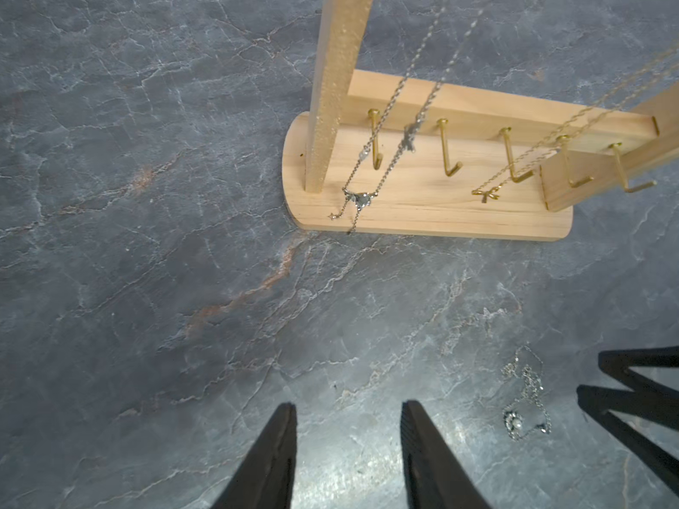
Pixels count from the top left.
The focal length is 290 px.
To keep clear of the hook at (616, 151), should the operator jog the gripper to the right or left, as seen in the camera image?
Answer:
left
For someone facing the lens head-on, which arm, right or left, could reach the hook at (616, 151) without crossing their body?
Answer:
left
